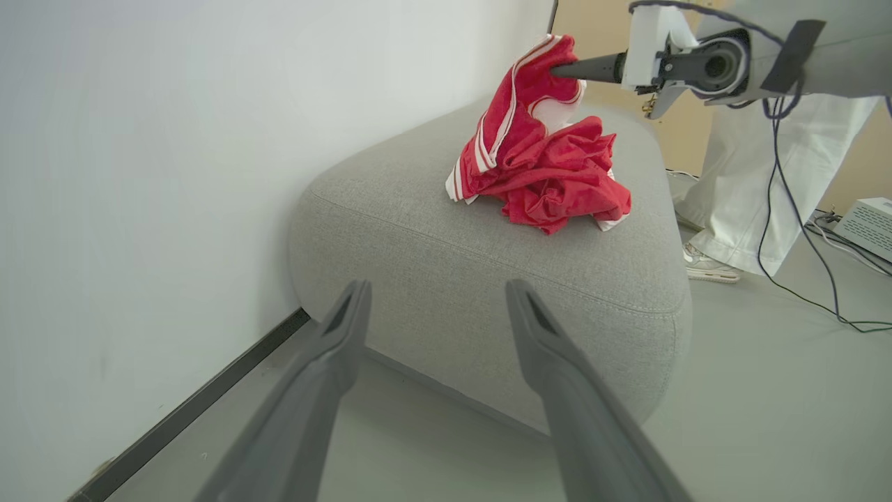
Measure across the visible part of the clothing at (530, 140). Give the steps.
Actual size ≈ 16.4 cm
Opposite edges: (457, 159), (601, 123)
Size in pixels = √((601 − 457)² + (159 − 123)²) = 148 px
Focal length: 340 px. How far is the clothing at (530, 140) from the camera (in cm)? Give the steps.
Depth = focal length × actual size ÷ size in pixels = 340 × 16.4 ÷ 148 = 37.7 cm
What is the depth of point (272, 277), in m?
0.57
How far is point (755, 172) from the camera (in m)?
0.84
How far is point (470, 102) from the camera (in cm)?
103.3
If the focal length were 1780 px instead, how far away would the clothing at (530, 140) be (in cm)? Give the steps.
Depth = focal length × actual size ÷ size in pixels = 1780 × 16.4 ÷ 148 = 197.2 cm
